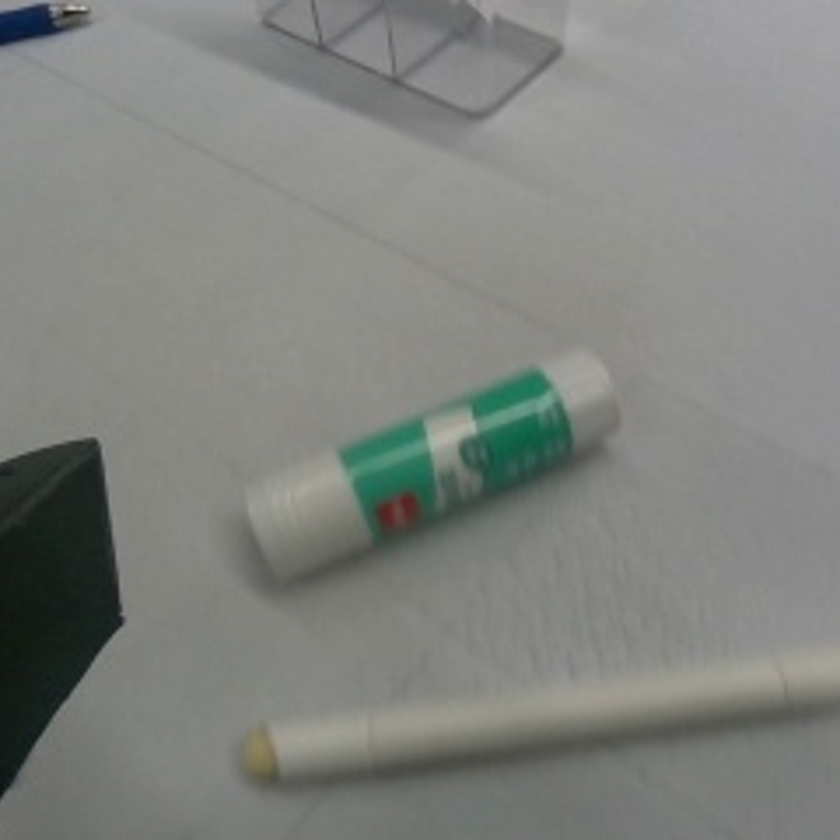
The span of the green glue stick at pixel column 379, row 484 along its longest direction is 9.6 centimetres.
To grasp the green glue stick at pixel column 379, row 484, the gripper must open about 2.5 centimetres.
